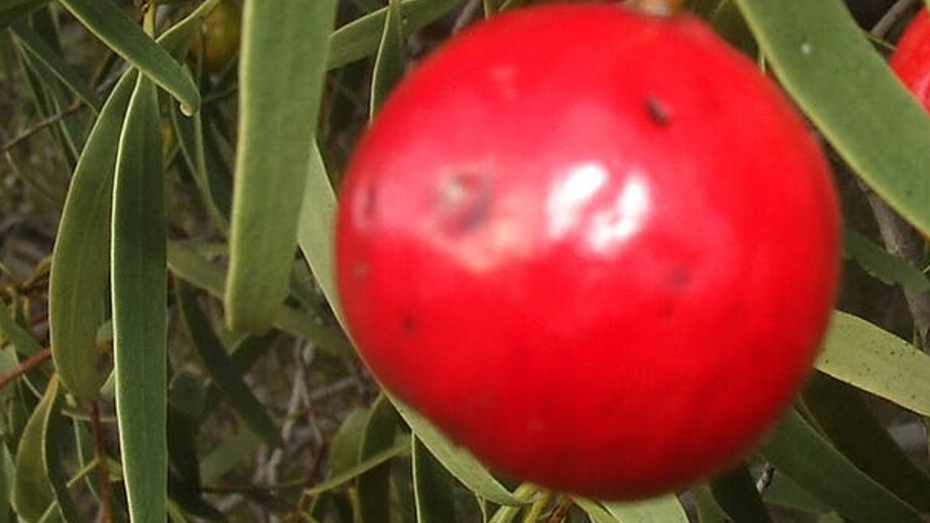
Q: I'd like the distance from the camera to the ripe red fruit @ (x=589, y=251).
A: 116 mm
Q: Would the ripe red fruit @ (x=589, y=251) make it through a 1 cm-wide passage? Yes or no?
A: no
